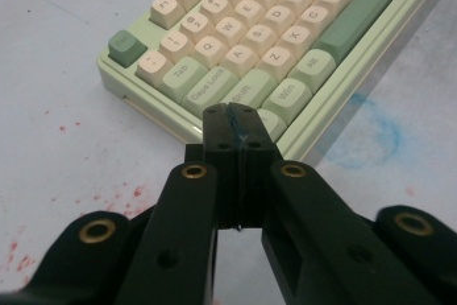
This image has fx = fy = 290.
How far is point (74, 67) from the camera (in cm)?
23.2
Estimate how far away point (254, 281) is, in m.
0.13
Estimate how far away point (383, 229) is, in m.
0.06
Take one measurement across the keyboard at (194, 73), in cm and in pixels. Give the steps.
True size ≈ 16.6 cm
Edges: (100, 73), (368, 73)
Size in pixels = 368 − 100 = 268 px
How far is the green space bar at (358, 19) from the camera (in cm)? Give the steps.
True size ≈ 1.7 cm
Edges: (345, 8), (367, 27)
Size in pixels = √((367 − 345)² + (27 − 8)²) = 29 px
Distance = focal length × true size ÷ size in pixels = 290 × 1.7 ÷ 29 = 17.0 cm
